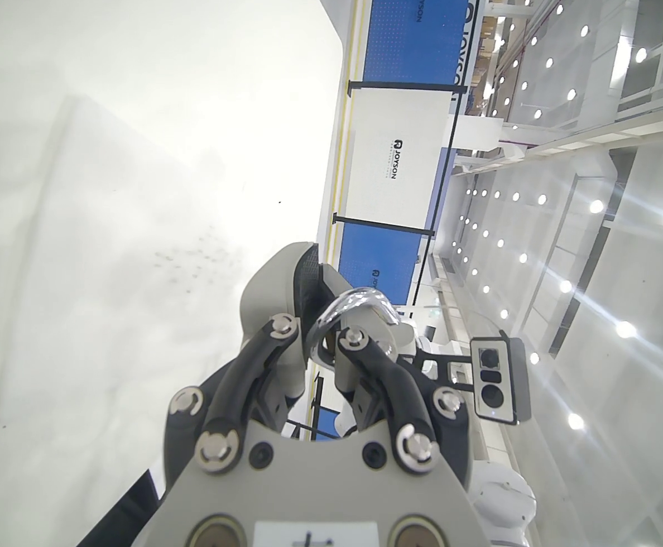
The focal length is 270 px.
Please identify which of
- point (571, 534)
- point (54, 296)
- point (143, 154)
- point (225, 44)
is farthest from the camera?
point (571, 534)

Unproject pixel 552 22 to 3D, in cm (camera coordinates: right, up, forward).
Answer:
(593.4, 673.7, 645.1)

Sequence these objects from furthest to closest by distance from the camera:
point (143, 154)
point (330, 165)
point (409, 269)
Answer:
point (409, 269) → point (330, 165) → point (143, 154)

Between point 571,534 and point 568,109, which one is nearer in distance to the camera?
point 571,534

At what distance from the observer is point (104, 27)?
146mm

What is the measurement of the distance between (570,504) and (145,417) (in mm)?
8341

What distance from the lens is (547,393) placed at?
6753 mm

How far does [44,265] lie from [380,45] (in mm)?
3411

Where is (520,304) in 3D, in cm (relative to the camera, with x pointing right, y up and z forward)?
(557.9, -91.4, 785.8)

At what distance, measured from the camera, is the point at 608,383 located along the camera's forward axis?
18.254 ft

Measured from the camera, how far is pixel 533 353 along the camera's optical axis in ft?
24.544

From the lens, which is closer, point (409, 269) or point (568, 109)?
point (409, 269)

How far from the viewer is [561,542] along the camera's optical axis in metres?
4.610

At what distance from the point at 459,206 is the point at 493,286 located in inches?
111.86

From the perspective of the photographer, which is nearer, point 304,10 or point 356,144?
point 304,10

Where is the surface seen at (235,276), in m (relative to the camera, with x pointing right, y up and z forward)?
(-0.131, -0.004, 0.363)

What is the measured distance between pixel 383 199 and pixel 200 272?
3.158m

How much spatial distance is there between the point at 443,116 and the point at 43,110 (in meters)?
3.232

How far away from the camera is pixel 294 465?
0.243 ft

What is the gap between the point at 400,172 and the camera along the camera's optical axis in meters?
3.022

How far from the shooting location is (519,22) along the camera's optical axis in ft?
22.684

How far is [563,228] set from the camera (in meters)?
7.101

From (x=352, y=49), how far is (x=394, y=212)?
1774 millimetres
